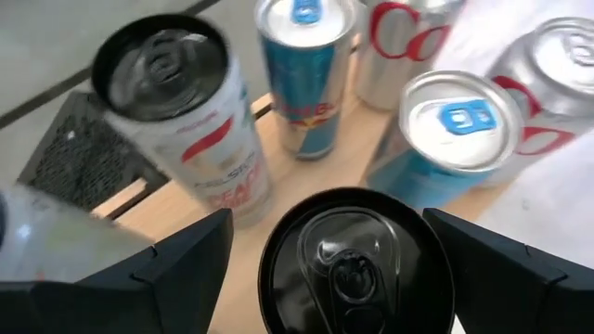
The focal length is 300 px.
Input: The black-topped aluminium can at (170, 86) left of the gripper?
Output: yep
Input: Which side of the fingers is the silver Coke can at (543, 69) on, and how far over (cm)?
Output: right by 11.3 cm
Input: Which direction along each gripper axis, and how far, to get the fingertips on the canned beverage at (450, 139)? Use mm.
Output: right by 52 mm / up by 25 mm / forward by 24 mm
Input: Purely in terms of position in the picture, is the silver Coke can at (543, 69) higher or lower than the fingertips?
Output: higher
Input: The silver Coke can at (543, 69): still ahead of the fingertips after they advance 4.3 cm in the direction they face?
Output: yep
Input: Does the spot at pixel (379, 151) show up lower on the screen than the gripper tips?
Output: nope
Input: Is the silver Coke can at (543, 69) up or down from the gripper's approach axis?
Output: up
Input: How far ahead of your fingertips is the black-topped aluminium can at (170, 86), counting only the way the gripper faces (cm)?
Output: 2.0 cm
